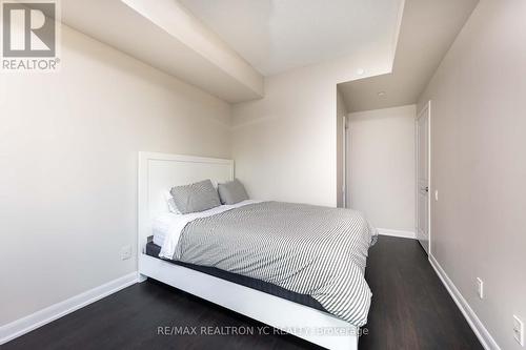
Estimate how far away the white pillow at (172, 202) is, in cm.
235.4
